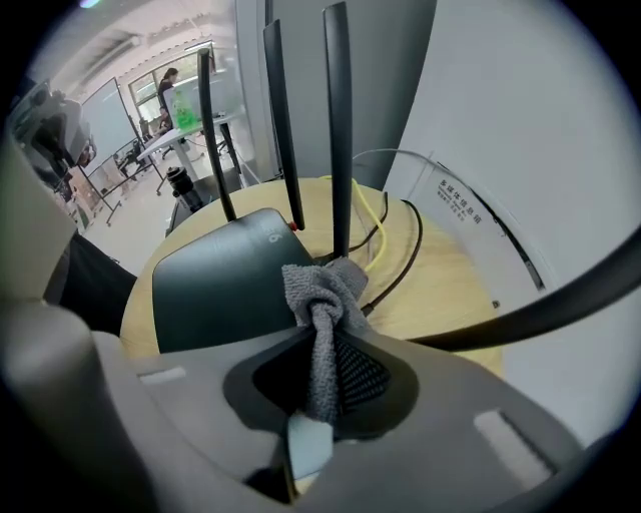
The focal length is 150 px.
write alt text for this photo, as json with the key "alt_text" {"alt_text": "wrist camera view of a gripper with a grey cloth in front of a dark router on a round wooden table"}
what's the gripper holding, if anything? a bunched grey cloth
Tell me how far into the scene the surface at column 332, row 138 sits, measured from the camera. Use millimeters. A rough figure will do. The surface at column 332, row 138 sits about 69 mm away.
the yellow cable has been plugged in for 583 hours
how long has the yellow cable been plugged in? 583 hours
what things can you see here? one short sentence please a dark router with tall antennas on a round wooden table, a grey cloth, and a whiteboard and people in the background.
